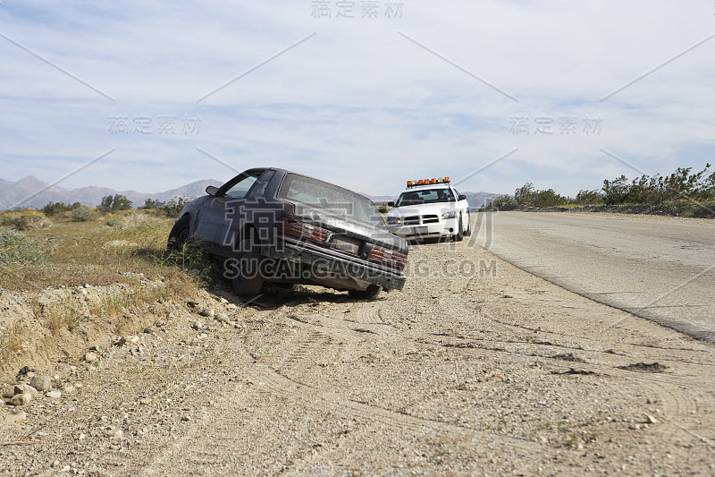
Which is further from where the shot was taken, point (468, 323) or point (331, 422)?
point (468, 323)

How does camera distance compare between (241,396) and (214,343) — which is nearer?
(241,396)

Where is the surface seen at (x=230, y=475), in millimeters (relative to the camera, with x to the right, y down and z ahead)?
(-653, 1214, 2754)

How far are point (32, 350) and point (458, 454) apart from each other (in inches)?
152

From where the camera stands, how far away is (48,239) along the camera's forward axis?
979cm

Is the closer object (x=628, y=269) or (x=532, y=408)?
(x=532, y=408)

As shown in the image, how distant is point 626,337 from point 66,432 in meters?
4.58

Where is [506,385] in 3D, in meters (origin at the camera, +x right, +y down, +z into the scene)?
(1.04, 1.02, 3.75)

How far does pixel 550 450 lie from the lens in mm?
2770

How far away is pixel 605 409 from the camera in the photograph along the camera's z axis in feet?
10.6

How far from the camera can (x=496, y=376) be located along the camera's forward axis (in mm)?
3959

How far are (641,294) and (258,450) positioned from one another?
5.72 metres

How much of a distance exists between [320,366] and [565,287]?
4676mm

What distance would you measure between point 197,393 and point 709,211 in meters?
24.6

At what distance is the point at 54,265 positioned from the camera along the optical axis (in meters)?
6.83

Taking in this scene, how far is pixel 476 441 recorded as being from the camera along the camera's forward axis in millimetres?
2924

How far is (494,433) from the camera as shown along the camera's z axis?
3.00 meters

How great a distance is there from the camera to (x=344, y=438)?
3.10m

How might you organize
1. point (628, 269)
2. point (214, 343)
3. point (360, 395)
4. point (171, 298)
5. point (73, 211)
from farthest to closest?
1. point (73, 211)
2. point (628, 269)
3. point (171, 298)
4. point (214, 343)
5. point (360, 395)

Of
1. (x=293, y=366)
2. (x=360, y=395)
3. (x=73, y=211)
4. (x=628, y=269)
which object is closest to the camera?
(x=360, y=395)

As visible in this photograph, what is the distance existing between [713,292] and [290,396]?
580cm

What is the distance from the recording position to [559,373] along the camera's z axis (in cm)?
393

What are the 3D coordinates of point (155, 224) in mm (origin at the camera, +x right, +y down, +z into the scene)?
(-4843, -344, 12914)
